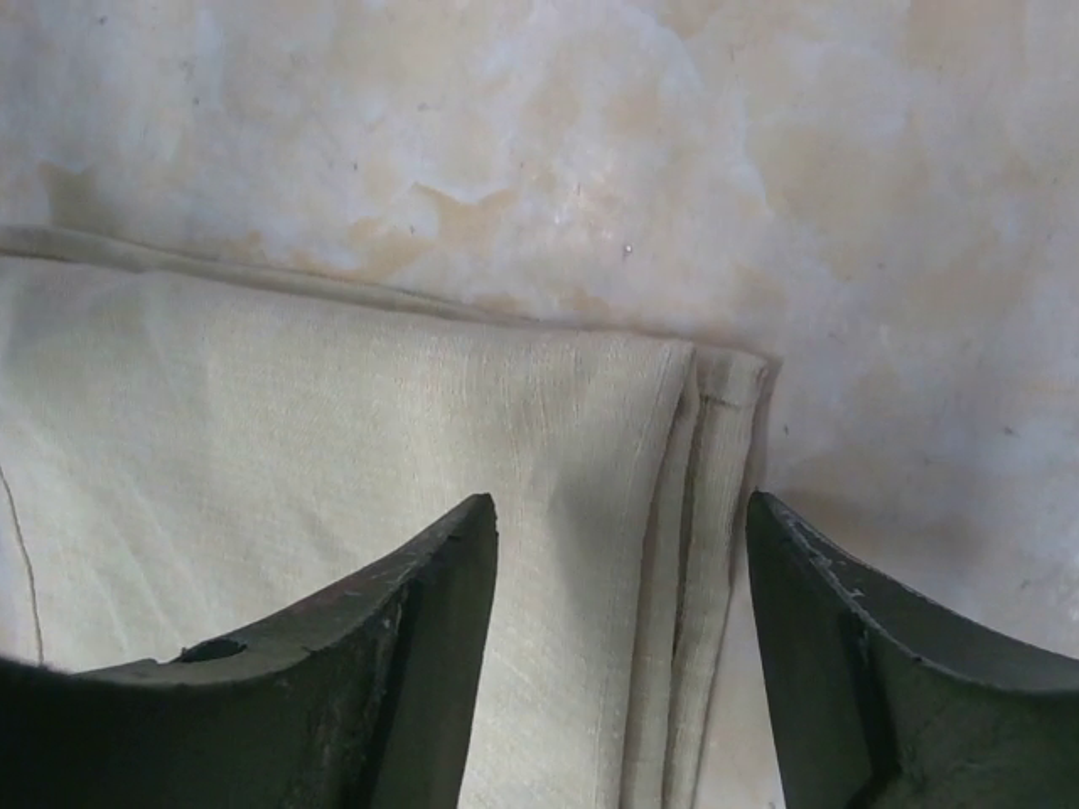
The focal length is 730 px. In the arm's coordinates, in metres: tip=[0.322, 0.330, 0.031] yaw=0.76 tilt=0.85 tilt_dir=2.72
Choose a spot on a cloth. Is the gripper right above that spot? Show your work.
Cloth: pixel (231, 420)
Spot straight below the gripper: (630, 505)
Offset right in the image ~ -0.120 m
Offset up in the image ~ 0.012 m
Image right, in the arm's axes = (cos(yaw), sin(yaw)) = (cos(0.76), sin(0.76)) = (0.725, 0.689)
Image up, in the arm's axes = (-sin(yaw), cos(yaw)) = (-0.689, 0.725)
Move = offset right * image right + offset up * image up = -0.120 * (0.725, 0.689) + 0.012 * (-0.689, 0.725) = (-0.095, -0.074) m
New position = tip + move = (0.322, 0.330) + (-0.095, -0.074) = (0.227, 0.256) m
Distance to move = sqrt((-0.095)**2 + (-0.074)**2) = 0.120 m
Lined up (within 0.02 m)? 0.120 >= 0.02, so no
